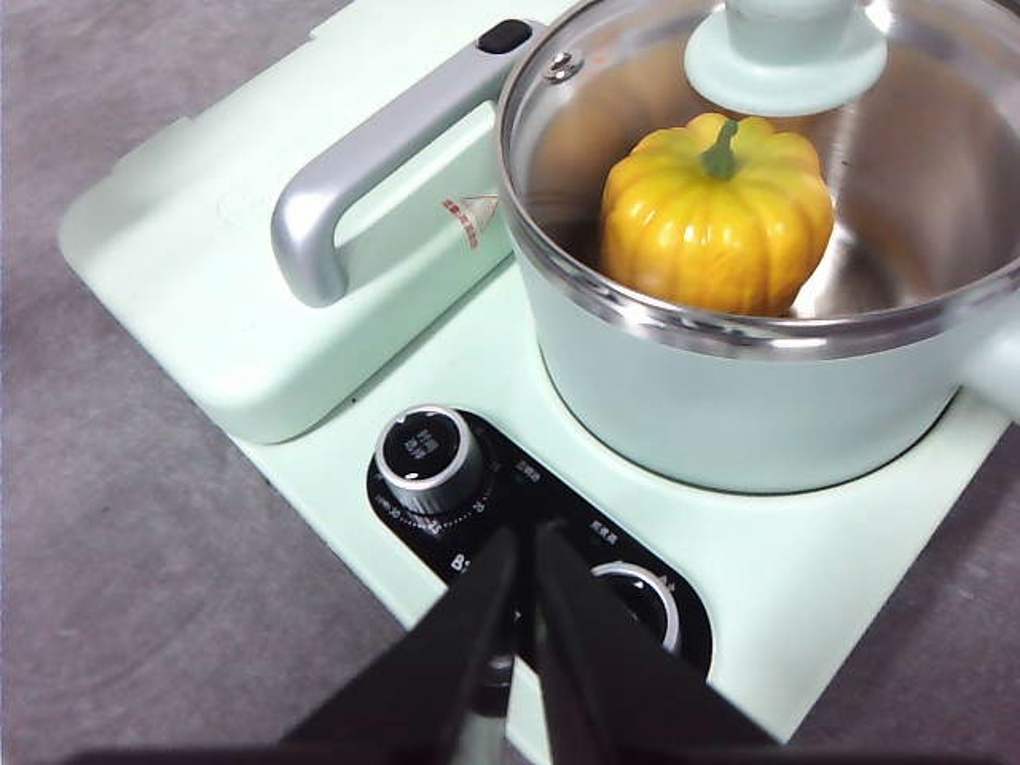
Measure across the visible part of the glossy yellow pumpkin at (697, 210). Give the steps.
Physical span ≈ 7.9 cm
Opposite edges: (602, 200), (832, 225)
Span in pixels = √((832 - 602)² + (225 - 200)²) = 231 px
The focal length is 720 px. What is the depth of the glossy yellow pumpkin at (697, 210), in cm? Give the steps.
Distance = focal length × physical span / span in pixels = 720 × 7.9 / 231 = 24.6 cm
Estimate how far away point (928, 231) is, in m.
0.24
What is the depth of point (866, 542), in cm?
22.1
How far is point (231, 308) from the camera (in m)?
0.27
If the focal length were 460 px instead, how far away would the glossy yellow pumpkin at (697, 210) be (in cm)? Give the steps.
Distance = focal length × physical span / span in pixels = 460 × 7.9 / 231 = 15.7 cm
